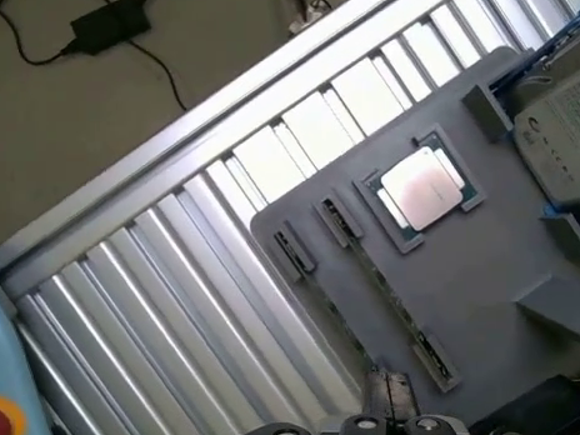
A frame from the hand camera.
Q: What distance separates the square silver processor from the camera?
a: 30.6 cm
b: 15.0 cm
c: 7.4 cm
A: a: 30.6 cm
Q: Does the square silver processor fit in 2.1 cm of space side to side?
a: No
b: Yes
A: a: No
